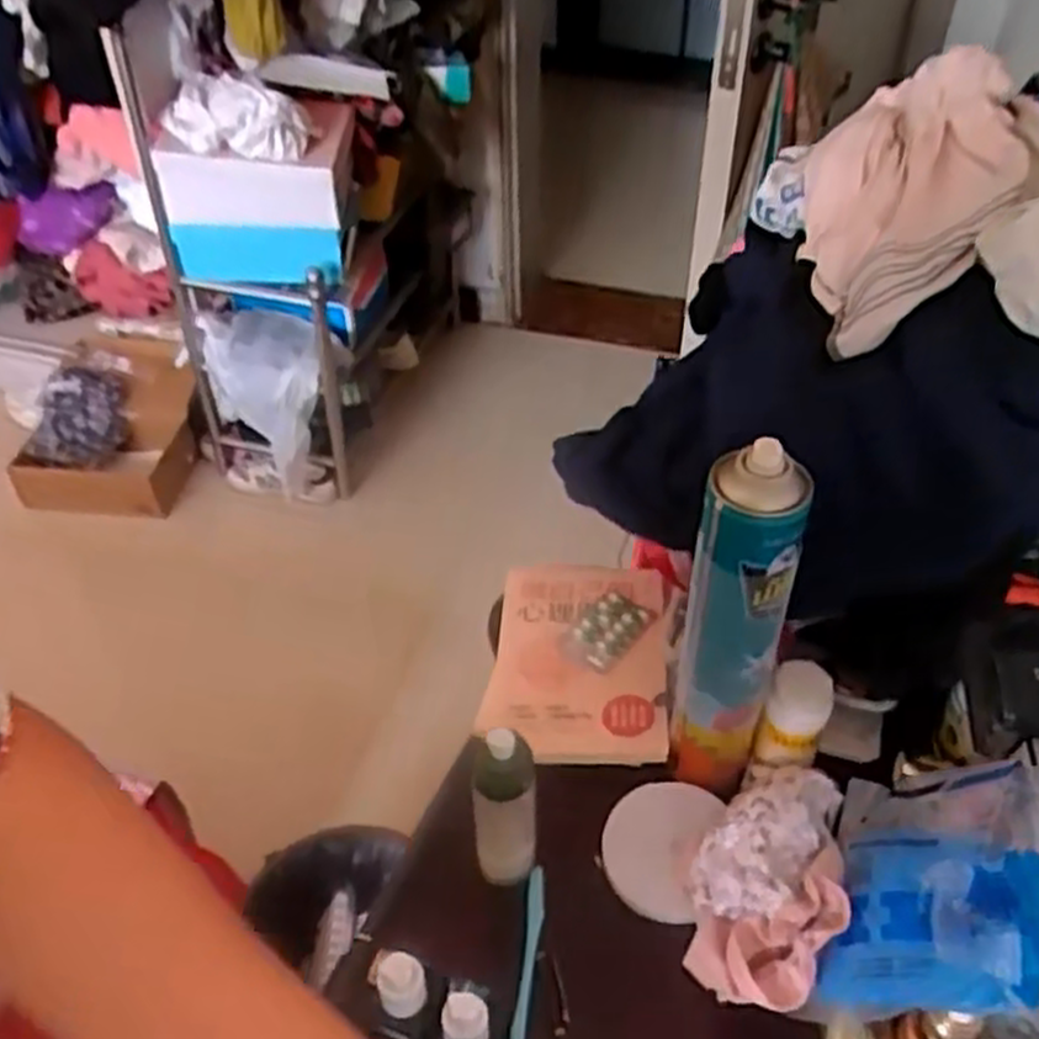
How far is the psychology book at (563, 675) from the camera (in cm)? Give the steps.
Edges: (571, 564), (571, 765)
True size ≈ 17.5 cm
Apparent size = 765 − 564 = 201 px
Focal length ≈ 990 px
Depth = focal length × true size ÷ apparent size = 990 × 17.5 ÷ 201 = 86.2 cm
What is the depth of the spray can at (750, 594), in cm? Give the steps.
Edges: (770, 438), (699, 786)
True size ≈ 24.6 cm
Apparent size = √((770 − 699)² + (786 − 438)²) = 355 px
Depth = focal length × true size ÷ apparent size = 990 × 24.6 ÷ 355 = 68.6 cm
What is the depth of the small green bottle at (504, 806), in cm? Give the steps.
Edges: (502, 726), (505, 886)
True size ≈ 10.9 cm
Apparent size = √((505 − 502)² + (886 − 726)²) = 160 px
Depth = focal length × true size ÷ apparent size = 990 × 10.9 ÷ 160 = 67.4 cm
